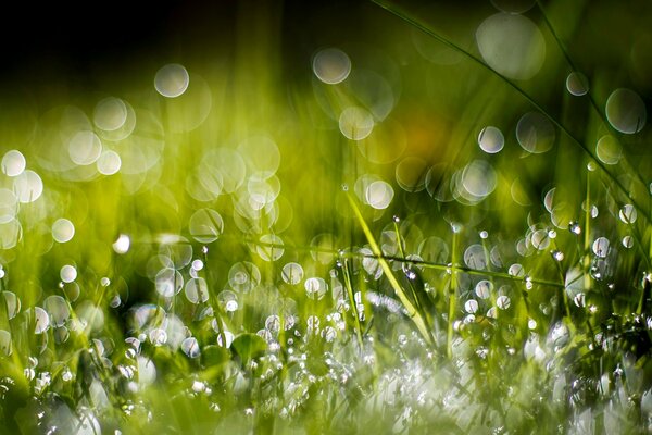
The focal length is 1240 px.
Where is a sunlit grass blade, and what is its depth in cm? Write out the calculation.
Location: (390, 275)
Endpoints: (346, 193), (430, 343)
Size in pixels = √((430 - 346)² + (343 - 193)²) = 172 px
Real size ≈ 5.0 cm
Distance from the camera = focal length × real size / size in pixels = 1240 × 5.0 / 172 = 36.0 cm
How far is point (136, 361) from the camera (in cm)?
36.5
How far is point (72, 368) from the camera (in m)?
0.357
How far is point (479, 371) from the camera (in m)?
0.344
